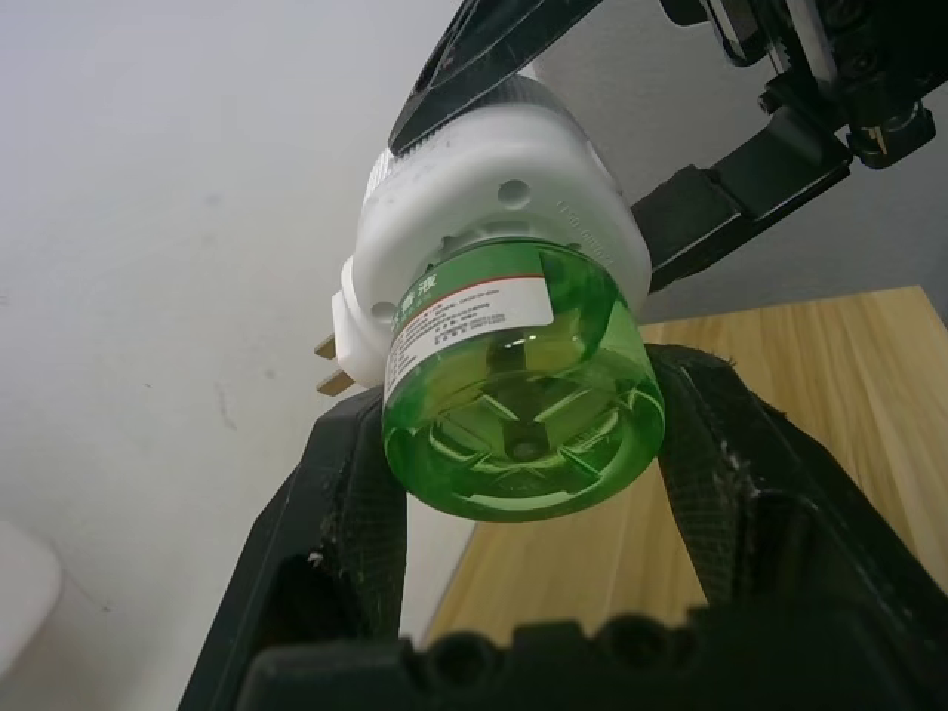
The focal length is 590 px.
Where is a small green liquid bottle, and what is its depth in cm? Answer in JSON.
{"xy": [525, 414], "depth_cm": 8.0}
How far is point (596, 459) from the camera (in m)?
0.086
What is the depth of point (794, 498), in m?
0.062
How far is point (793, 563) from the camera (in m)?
0.065
